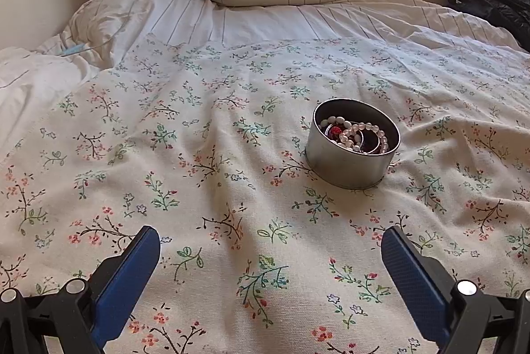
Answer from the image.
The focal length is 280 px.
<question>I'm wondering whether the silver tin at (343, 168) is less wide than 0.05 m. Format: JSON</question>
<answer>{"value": false}</answer>
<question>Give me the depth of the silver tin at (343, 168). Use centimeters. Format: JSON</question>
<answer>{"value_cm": 26.4}</answer>
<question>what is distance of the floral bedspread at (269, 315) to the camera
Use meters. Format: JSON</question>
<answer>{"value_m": 0.150}</answer>
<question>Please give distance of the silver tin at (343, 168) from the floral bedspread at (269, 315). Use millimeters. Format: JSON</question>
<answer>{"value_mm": 160}</answer>
